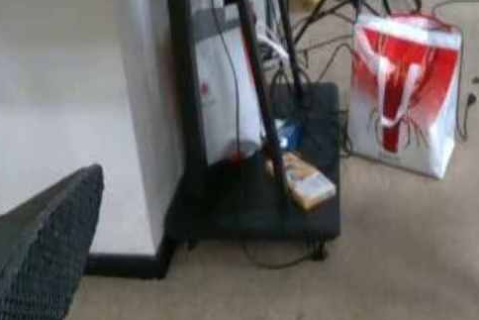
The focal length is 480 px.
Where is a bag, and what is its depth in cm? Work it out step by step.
Pixel: (405, 67)
Edge pixels: (351, 90), (456, 98)
Size in pixels = √((456 − 351)² + (98 − 90)²) = 105 px
Real size ≈ 27.7 cm
Distance from the camera = focal length × real size ÷ size in pixels = 480 × 27.7 ÷ 105 = 126.6 cm
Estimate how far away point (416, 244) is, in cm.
113.1
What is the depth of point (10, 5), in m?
0.917
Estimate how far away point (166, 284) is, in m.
1.100
